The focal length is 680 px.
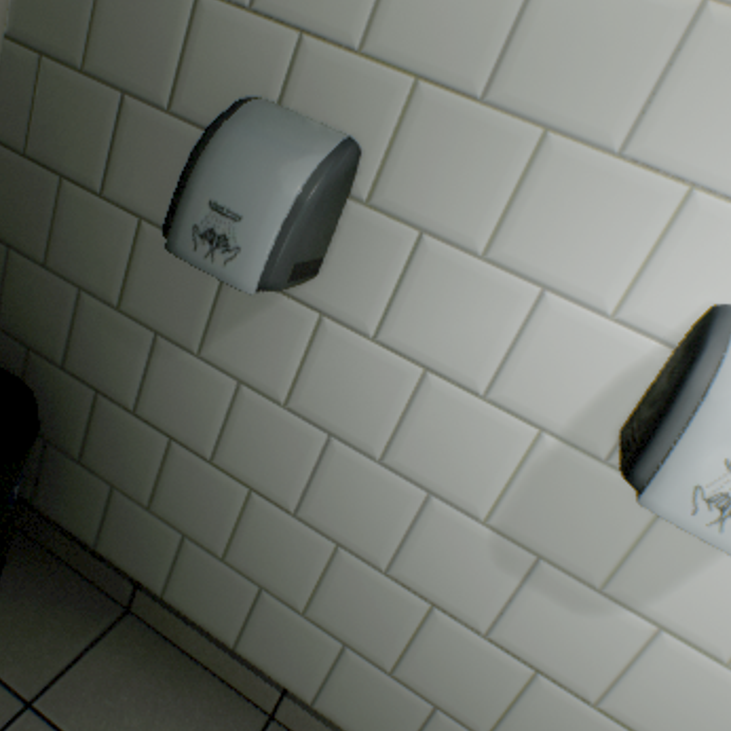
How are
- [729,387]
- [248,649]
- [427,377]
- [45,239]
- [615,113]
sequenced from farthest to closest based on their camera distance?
1. [248,649]
2. [45,239]
3. [427,377]
4. [615,113]
5. [729,387]

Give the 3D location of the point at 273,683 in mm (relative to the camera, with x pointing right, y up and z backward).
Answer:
(-257, -849, -1804)

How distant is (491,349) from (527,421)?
16cm

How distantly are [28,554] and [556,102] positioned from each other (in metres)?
1.82

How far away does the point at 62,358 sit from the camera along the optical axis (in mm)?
1743

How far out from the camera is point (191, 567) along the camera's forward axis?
1.80m

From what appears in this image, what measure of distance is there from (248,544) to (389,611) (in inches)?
15.1

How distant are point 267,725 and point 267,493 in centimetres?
67

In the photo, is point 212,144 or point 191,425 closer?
point 212,144

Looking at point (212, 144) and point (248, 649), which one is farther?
point (248, 649)

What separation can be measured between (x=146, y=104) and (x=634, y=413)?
3.86 feet

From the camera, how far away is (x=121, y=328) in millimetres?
1647

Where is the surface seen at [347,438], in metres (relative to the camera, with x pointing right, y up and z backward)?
(-0.05, -0.16, -1.52)

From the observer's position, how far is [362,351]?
1448 mm

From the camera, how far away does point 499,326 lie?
1.34 metres

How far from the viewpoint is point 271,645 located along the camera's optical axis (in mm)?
1780

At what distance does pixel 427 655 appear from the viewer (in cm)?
162

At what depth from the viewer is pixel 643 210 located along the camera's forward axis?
1205 millimetres

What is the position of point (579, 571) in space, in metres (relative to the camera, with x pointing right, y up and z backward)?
(0.42, -0.41, -1.43)

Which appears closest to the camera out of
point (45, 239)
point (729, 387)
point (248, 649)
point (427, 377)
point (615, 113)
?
point (729, 387)

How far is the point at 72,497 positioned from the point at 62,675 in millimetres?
471

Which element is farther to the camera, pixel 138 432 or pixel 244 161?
pixel 138 432

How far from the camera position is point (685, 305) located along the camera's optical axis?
1228mm
